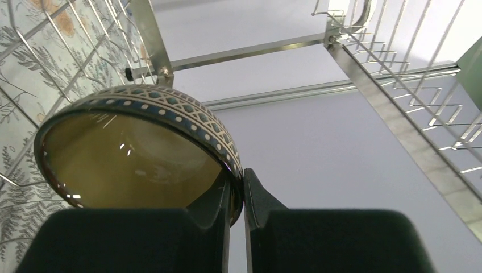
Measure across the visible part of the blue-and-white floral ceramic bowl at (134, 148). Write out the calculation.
Actual span ≈ 10.2 cm
Edge pixels: (36, 137), (239, 160)
Span in pixels = √((239 − 36)² + (160 − 137)²) = 204 px
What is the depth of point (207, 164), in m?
0.169
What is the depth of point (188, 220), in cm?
3.4
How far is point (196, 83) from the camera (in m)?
0.698
